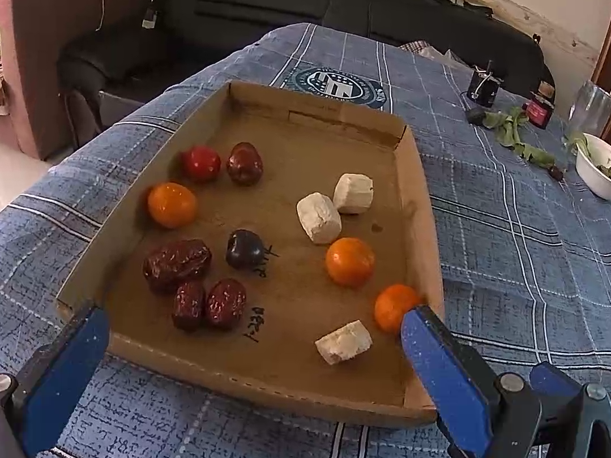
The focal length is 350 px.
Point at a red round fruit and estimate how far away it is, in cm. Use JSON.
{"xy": [202, 163], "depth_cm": 27.3}
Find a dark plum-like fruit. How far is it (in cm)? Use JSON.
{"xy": [246, 248], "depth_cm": 21.7}
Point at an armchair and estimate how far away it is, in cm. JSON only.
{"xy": [43, 52], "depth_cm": 114.9}
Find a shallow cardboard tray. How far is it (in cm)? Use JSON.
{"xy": [423, 188], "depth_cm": 26.0}
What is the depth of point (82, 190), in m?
0.26
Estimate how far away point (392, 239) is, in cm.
26.1
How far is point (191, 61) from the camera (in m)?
1.44
